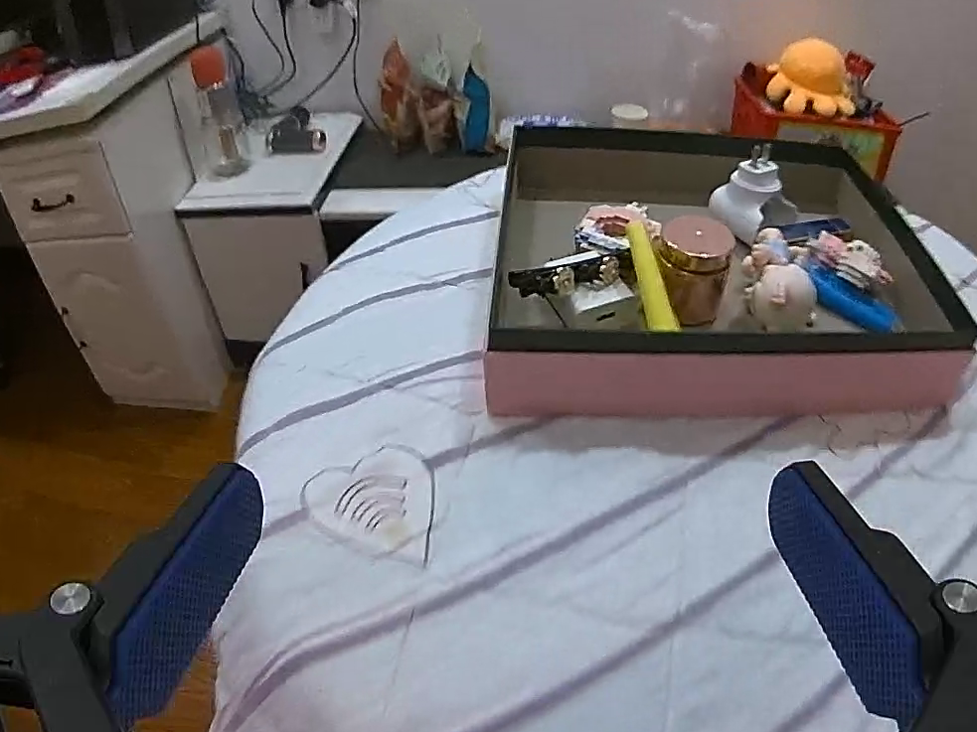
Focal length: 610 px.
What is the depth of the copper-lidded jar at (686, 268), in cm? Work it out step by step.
True size ≈ 4.1 cm
Opposite edges: (659, 263), (727, 276)
Size in the image = sqrt((727 - 659)^2 + (276 - 263)^2) = 69 px
Distance from the camera = focal length * true size / size in the image = 610 * 4.1 / 69 = 36.2 cm
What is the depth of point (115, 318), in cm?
104.7
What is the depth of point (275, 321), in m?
1.25
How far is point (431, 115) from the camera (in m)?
1.21
